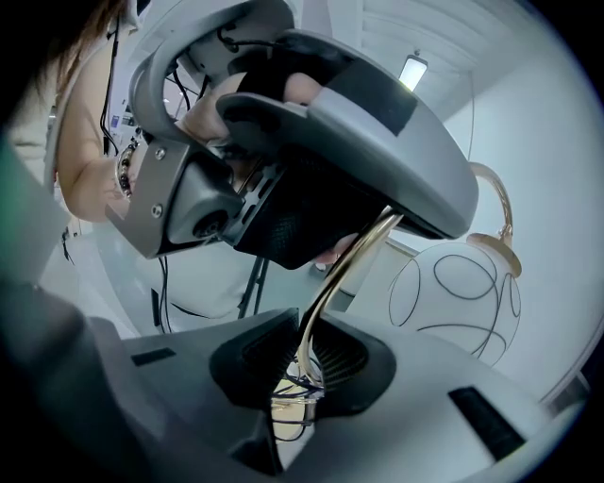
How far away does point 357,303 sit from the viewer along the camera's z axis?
2.629ft

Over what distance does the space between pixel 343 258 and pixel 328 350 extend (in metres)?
0.052

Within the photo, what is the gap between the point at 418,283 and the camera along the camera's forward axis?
60.1cm

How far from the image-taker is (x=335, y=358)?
0.202 feet

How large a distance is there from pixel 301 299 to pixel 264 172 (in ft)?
3.800

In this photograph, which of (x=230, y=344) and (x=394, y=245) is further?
(x=394, y=245)

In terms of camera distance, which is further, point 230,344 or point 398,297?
point 398,297

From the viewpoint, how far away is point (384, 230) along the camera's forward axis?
6.5cm

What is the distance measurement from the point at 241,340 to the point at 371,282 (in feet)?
2.694

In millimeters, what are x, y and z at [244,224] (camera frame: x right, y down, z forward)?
(-43, -10, 96)

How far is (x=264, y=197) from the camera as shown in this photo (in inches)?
3.55

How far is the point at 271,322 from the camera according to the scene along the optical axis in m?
0.064

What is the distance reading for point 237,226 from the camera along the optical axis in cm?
9.7

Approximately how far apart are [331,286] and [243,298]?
428mm

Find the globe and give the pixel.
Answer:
[455, 303]

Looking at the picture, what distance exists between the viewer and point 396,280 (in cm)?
63.6

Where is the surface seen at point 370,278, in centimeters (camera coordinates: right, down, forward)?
(37.0, 22.6, 75.7)
